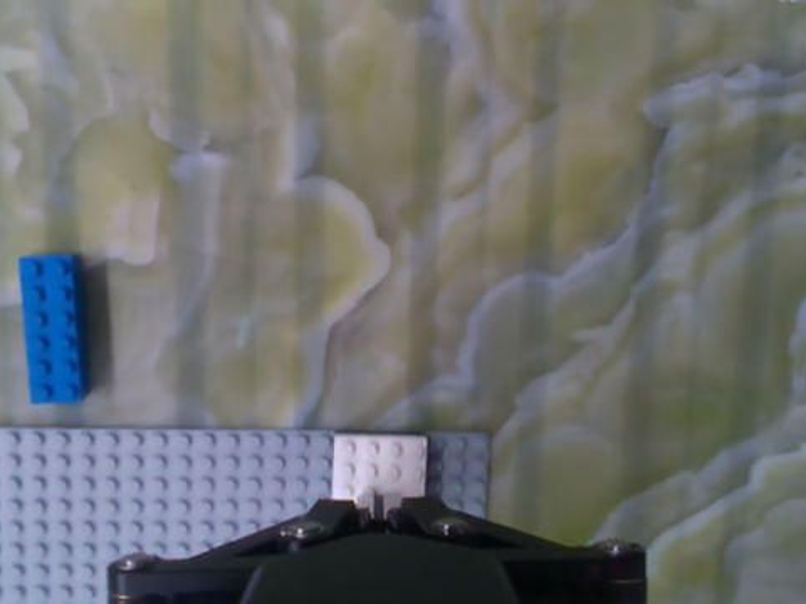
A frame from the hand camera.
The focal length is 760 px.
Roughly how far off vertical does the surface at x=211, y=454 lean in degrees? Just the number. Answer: 87
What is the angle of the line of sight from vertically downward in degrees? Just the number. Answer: 11
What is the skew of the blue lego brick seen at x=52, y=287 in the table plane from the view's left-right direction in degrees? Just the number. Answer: 90
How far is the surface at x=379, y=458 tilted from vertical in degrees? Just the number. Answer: 86
